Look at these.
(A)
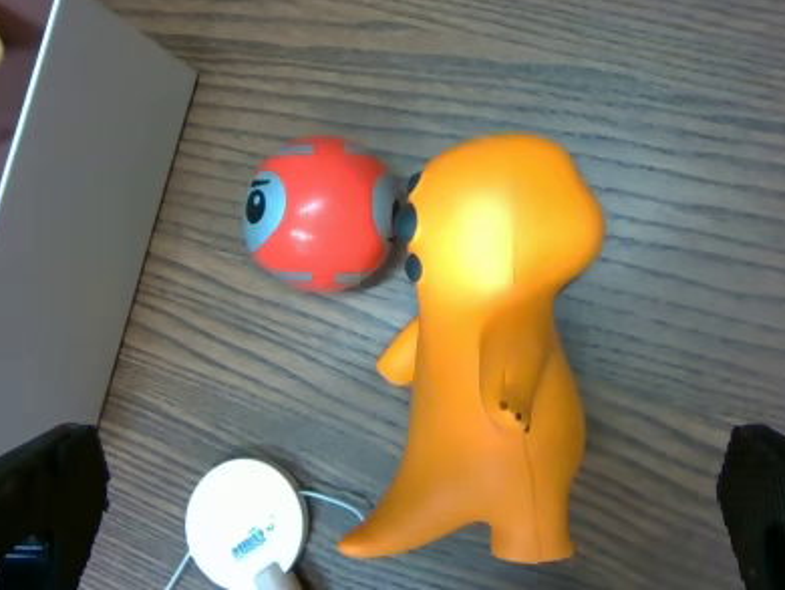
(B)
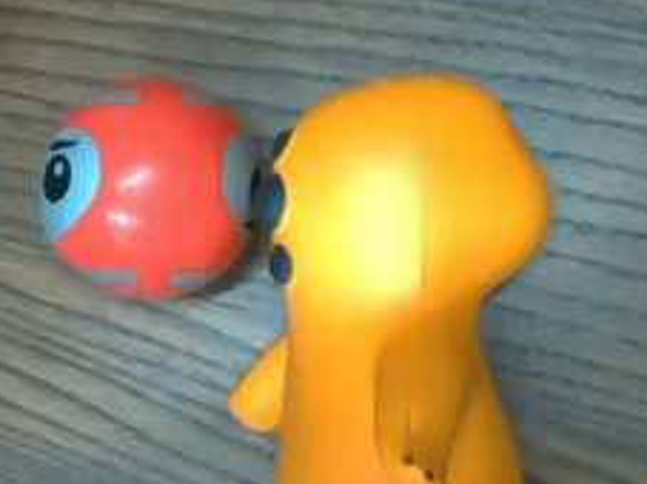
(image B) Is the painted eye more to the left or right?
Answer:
Left.
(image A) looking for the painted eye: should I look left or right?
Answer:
Left.
